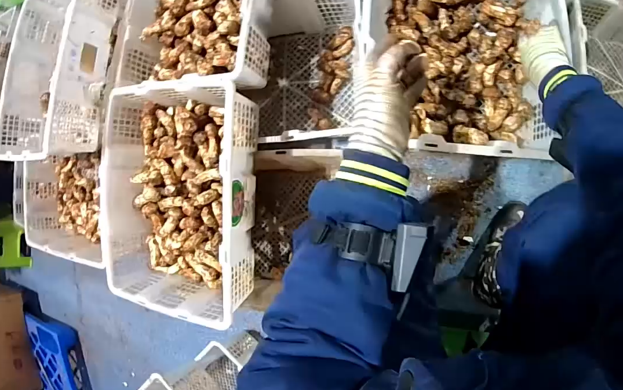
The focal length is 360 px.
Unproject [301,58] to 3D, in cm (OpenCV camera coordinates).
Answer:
(-3.0, -36.6, 90.6)

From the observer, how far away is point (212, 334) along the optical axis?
1.042 metres

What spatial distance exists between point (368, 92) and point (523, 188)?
62.8 centimetres

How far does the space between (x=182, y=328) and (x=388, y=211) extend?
40.70 inches

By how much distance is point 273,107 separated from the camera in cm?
93.6

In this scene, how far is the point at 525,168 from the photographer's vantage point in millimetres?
751

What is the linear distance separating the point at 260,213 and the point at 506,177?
648 millimetres

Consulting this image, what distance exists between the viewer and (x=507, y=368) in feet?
0.864

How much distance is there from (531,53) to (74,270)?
172.1 cm

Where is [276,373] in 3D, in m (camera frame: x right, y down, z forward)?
(-0.034, 0.160, 0.289)

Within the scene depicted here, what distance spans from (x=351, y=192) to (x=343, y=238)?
4.5 centimetres

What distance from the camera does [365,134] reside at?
34.1 cm

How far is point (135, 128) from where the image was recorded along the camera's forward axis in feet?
2.546

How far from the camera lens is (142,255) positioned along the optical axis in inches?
32.05

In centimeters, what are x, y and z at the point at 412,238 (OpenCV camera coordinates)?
(9.3, 4.1, 32.0)

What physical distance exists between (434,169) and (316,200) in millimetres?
554

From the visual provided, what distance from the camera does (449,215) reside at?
0.817 meters

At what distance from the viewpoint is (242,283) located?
73.1 centimetres
